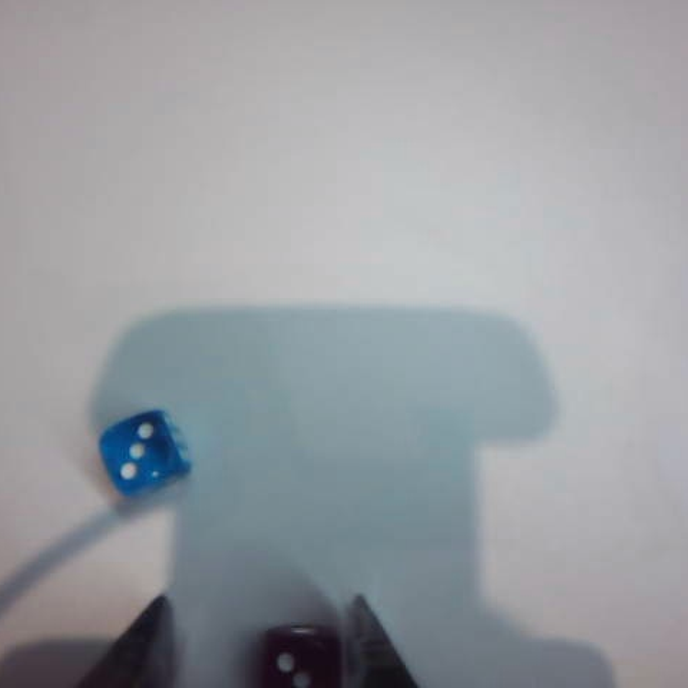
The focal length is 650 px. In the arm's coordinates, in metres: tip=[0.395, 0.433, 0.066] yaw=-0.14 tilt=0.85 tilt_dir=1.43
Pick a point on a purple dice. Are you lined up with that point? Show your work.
Purple dice: pixel (295, 655)
Spot straight below the gripper: (271, 587)
Error right in the picture ≈ 0.004 m
Error up in the picture ≈ -0.009 m
Picture right, in the arm's axes = (cos(yaw), sin(yaw)) = (cos(-0.14), sin(-0.14)) = (0.990, -0.140)
Picture up, in the arm's axes = (-sin(yaw), cos(yaw)) = (0.140, 0.990)
Move = error right * picture right + error up * picture up = 0.004 * (0.990, -0.140) + (-0.009) * (0.140, 0.990) = (0.003, -0.009) m
Goal = tip + move = (0.395, 0.433) + (0.003, -0.009) = (0.398, 0.424) m
Length of the move = sqrt(0.003^2 + (-0.009)^2) = 0.009 m
Lined up (within 0.02 m)? 0.009 < 0.02, so yes
